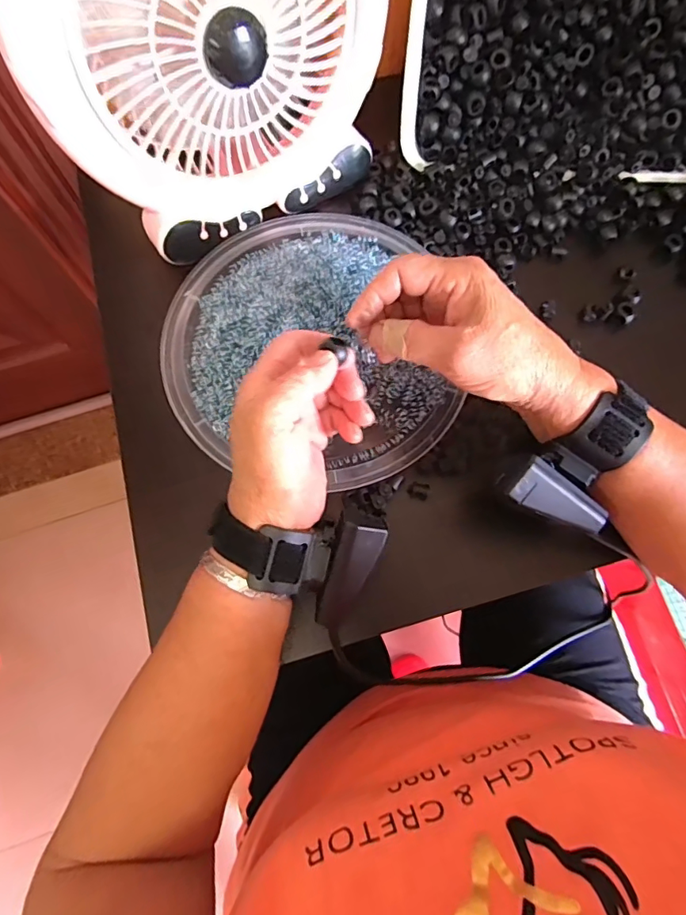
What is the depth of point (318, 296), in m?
0.34
